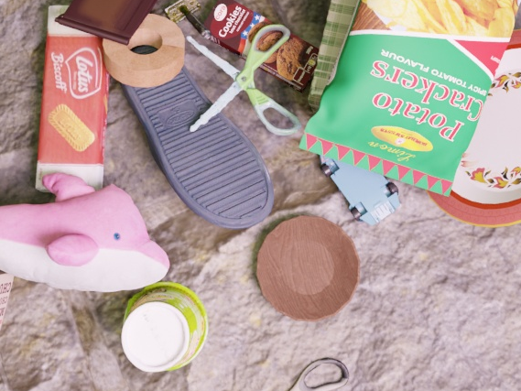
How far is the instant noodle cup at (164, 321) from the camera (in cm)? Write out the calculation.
Endpoints: (162, 281), (162, 372)
Actual span ≈ 9.8 cm
Span in the image = 372 - 281 = 91 px
Focal length ≈ 840 px
Distance from the camera = focal length * actual span / span in the image = 840 * 9.8 / 91 = 90.5 cm
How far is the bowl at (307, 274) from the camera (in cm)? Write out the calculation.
Endpoints: (307, 215), (307, 321)
Actual span ≈ 12.1 cm
Span in the image = 321 - 215 = 106 px
Distance from the camera = focal length * actual span / span in the image = 840 * 12.1 / 106 = 95.9 cm
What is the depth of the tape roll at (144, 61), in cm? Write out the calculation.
Endpoints: (102, 51), (184, 51)
Actual span ≈ 9.5 cm
Span in the image = 184 - 102 = 82 px
Distance from the camera = focal length * actual span / span in the image = 840 * 9.5 / 82 = 97.3 cm
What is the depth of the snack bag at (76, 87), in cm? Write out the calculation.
Endpoints: (59, 5), (45, 192)
Actual span ≈ 22.1 cm
Span in the image = sqrt((59 - 45)^2 + (192 - 5)^2) = 188 px
Distance from the camera = focal length * actual span / span in the image = 840 * 22.1 / 188 = 98.7 cm
